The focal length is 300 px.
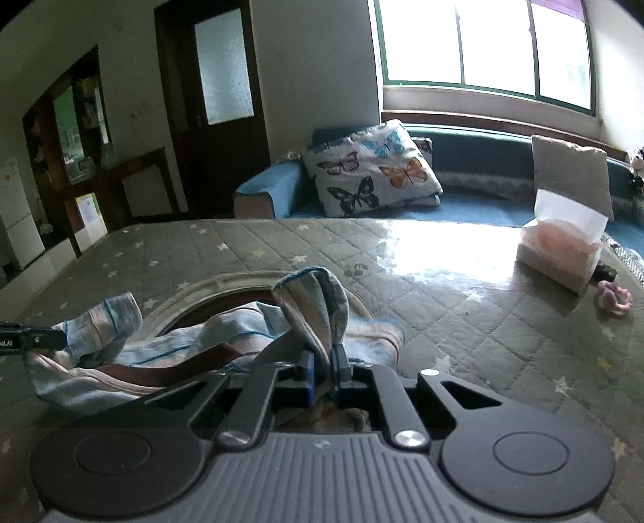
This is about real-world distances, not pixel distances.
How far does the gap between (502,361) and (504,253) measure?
224 millimetres

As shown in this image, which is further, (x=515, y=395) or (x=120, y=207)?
(x=120, y=207)

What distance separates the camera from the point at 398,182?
1368 millimetres

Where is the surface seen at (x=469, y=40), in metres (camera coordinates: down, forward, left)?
(-1.930, 1.639, -1.197)

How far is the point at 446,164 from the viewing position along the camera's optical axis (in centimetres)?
155.6

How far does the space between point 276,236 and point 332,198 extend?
959 millimetres

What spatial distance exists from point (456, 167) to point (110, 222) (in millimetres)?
3212

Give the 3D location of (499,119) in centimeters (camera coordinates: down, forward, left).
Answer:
(-113.4, 165.8, -126.9)

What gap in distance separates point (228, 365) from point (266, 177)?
1334 mm

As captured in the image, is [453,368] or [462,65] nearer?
[453,368]

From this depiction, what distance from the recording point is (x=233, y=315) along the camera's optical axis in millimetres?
288

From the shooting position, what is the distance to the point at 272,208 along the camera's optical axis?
127.4cm

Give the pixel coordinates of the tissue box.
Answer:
(559,257)

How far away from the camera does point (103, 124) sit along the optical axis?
2.318 meters

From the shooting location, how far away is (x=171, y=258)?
50.4 centimetres

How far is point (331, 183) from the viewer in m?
1.429

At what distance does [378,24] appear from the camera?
5.848 ft

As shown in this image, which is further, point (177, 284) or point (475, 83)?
point (475, 83)
